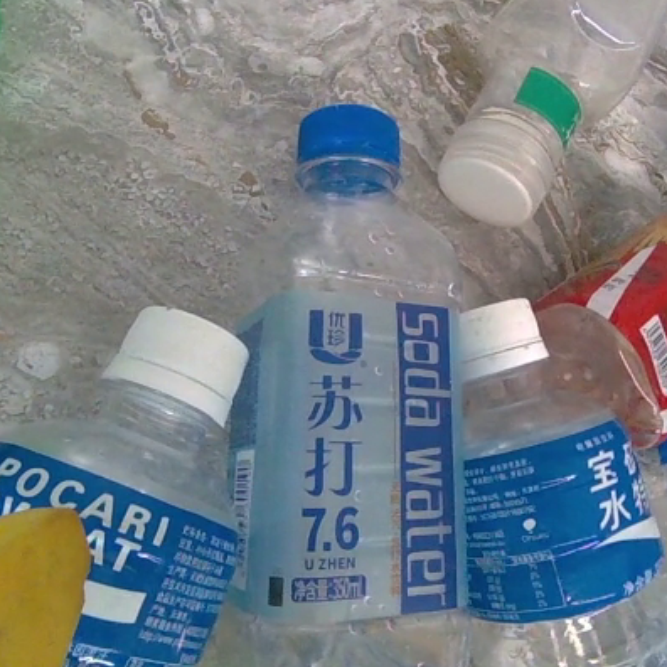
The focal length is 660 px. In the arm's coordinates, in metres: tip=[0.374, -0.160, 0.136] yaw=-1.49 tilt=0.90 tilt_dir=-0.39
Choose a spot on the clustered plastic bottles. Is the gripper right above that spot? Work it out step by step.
Clustered plastic bottles: pixel (346, 445)
Spot straight below the gripper: (266, 533)
Error right in the picture ≈ 0.016 m
Error up in the picture ≈ 0.020 m
Picture right, in the arm's axes = (cos(yaw), sin(yaw)) = (cos(-1.49), sin(-1.49)) = (0.081, -0.997)
Picture up, in the arm's axes = (-sin(yaw), cos(yaw)) = (0.997, 0.081)
Move = error right · picture right + error up · picture up = 0.016 · (0.081, -0.997) + 0.020 · (0.997, 0.081) = (0.021, -0.014) m
New position = tip + move = (0.374, -0.160) + (0.021, -0.014) = (0.395, -0.174) m
Length of the move = √(0.021² + (-0.014)²) = 0.025 m
Lined up (within 0.02 m)? 0.025 ≥ 0.02, so no
